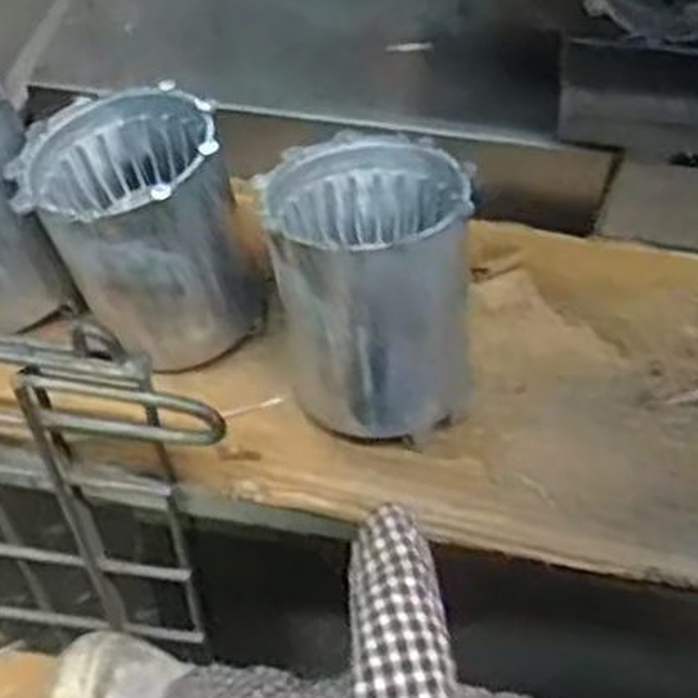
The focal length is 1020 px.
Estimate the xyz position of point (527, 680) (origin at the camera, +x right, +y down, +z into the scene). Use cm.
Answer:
(18.0, 33.4, 108.7)

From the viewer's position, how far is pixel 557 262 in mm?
578

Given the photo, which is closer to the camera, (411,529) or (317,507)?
(411,529)

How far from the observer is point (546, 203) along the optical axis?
628 mm

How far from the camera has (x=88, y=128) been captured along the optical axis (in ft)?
1.626

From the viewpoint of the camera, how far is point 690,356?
1.819 ft

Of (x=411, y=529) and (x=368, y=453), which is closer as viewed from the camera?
(x=411, y=529)

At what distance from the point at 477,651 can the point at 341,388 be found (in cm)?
68.4

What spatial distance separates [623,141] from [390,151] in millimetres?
135

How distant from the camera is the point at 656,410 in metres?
0.530

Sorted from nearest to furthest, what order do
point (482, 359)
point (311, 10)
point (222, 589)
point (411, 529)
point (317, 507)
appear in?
point (411, 529)
point (317, 507)
point (482, 359)
point (311, 10)
point (222, 589)

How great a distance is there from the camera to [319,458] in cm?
49.8

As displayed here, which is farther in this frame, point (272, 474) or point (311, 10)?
point (311, 10)

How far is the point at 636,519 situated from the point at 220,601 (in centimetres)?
49.6

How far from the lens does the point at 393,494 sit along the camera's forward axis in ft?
1.607

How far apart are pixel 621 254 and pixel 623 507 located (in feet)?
0.539

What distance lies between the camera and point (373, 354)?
459 millimetres

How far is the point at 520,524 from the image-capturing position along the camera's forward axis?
0.485 metres

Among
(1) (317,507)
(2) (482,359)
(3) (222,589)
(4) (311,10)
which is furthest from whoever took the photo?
(3) (222,589)

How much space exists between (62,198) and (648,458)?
0.312m

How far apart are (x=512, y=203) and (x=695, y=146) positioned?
128 millimetres

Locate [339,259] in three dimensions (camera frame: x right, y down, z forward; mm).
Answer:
(-4, -38, 430)

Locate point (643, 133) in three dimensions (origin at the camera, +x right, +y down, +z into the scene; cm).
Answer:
(15.4, -11.3, 53.5)
